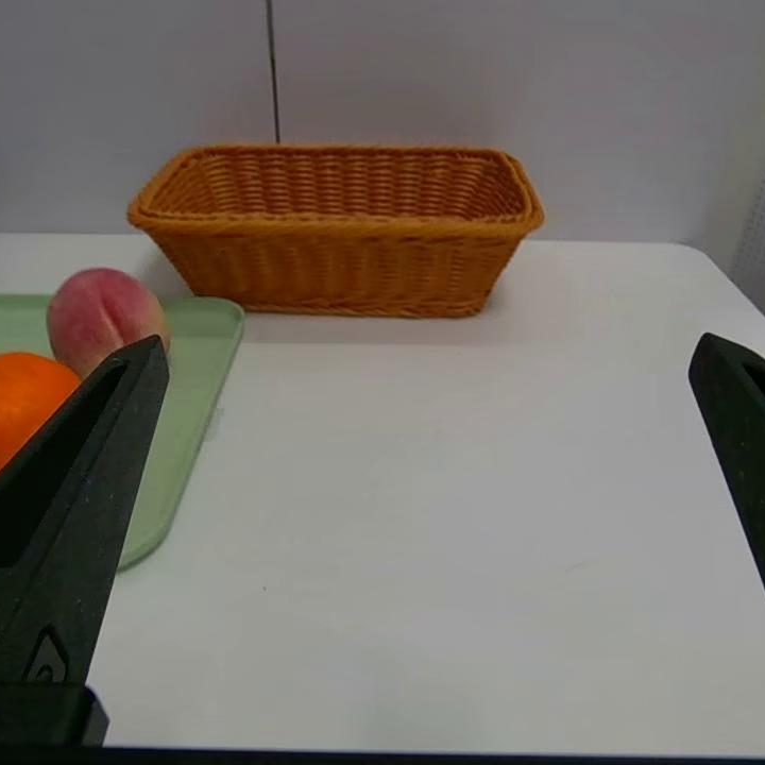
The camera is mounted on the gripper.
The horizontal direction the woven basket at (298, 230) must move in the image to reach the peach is left.
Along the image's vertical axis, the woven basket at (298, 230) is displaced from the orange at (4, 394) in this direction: up.
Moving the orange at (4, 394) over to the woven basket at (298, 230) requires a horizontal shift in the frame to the right.
